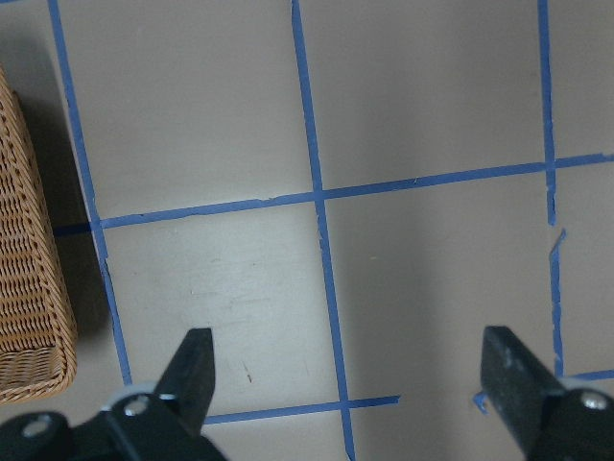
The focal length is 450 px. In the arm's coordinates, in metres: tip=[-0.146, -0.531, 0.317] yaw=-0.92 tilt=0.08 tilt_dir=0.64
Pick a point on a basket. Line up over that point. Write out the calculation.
Basket: pixel (36, 321)
Where the gripper would land: (332, 227)
Gap right in the image ≈ -0.313 m
Gap up in the image ≈ -0.093 m
Image right, in the arm's axes = (cos(yaw), sin(yaw)) = (cos(-0.92), sin(-0.92)) = (0.606, -0.796)
Image up, in the arm's axes = (-sin(yaw), cos(yaw)) = (0.796, 0.606)
Move = gap right × image right + gap up × image up = -0.313 × (0.606, -0.796) + (-0.093) × (0.796, 0.606) = (-0.264, 0.193) m
Target = tip + move = (-0.146, -0.531) + (-0.264, 0.193) = (-0.410, -0.338) m
Length of the move = √((-0.264)² + 0.193²) = 0.327 m
Lined up already (within 0.02 m)? 0.327 ≥ 0.02, so no
